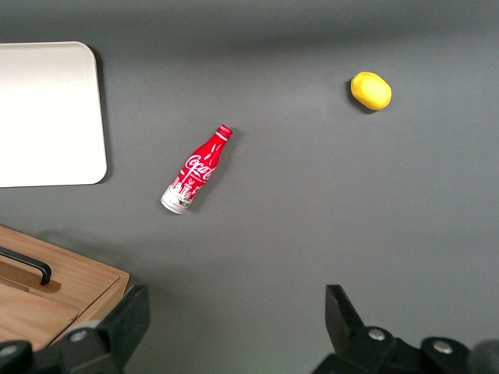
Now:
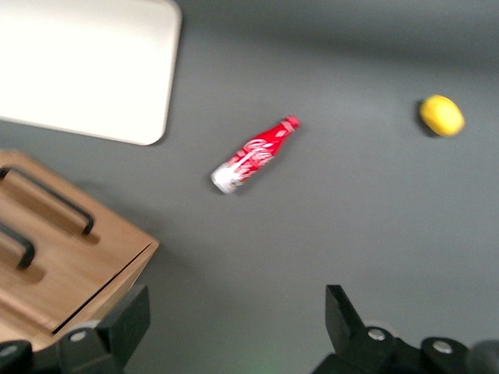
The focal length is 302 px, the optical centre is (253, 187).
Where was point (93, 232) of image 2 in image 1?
[52, 281]
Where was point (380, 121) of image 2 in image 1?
[313, 109]
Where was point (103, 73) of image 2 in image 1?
[37, 125]
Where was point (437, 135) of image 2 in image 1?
[372, 111]
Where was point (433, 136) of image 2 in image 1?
[368, 112]
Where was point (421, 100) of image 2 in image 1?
[349, 80]
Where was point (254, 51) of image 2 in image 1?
[174, 71]
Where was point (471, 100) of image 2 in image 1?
[398, 69]
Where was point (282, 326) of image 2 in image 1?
[269, 329]
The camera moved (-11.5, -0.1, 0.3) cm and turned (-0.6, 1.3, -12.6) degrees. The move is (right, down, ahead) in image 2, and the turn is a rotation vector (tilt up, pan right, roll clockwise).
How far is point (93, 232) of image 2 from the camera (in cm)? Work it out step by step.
Same point in image 1: (52, 281)
Lens distortion: small
Without the rotation = (52, 281) rotated by (0.6, -1.3, 12.6) degrees = (27, 232)
Disparity in x = 27 − 93 = -66 px
Pixels from centre = 27 − 253 = -226 px
Depth = (focal length × move right − pixels from centre × move ahead) ÷ disparity = (302 × (-11.5) − (-226) × 0.3) ÷ (-66) = (-3473 − (-67.8)) ÷ (-66) = -3405.2 ÷ (-66) = 51.6 cm
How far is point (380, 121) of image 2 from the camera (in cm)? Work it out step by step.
Same point in image 1: (313, 109)
Lens distortion: small
Without the rotation = (313, 109) rotated by (0.6, -1.3, 12.6) degrees = (322, 120)
Disparity in x = 322 − 380 = -58 px
Pixels from centre = 322 − 253 = 69 px
Depth = (focal length × move right − pixels from centre × move ahead) ÷ disparity = (302 × (-11.5) − 69 × 0.3) ÷ (-58) = (-3473 − 20.7) ÷ (-58) = -3493.7 ÷ (-58) = 60.2 cm
